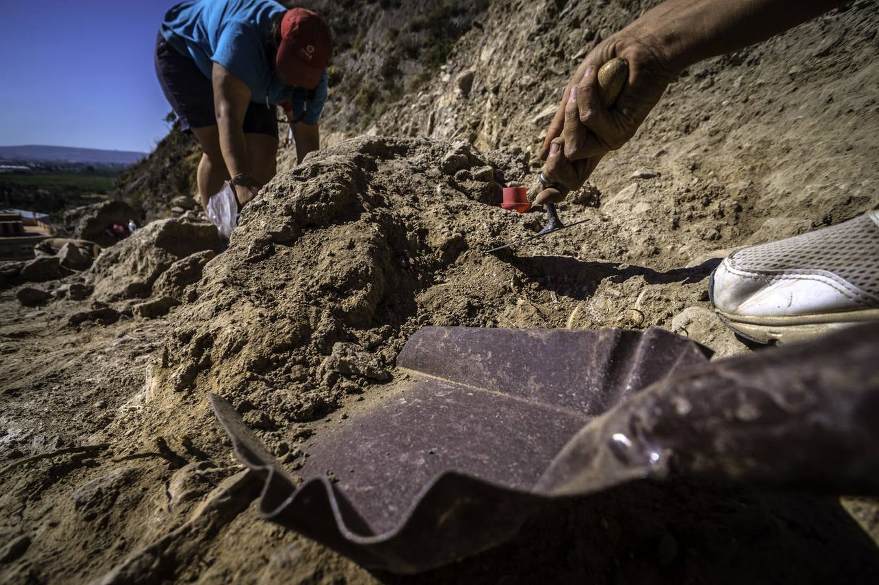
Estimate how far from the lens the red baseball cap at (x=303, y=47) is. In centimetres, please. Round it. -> Roughly 121 centimetres
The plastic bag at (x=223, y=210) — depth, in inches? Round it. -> Roughly 52 inches
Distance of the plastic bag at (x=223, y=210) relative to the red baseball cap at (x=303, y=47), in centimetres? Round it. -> Roughly 48 centimetres
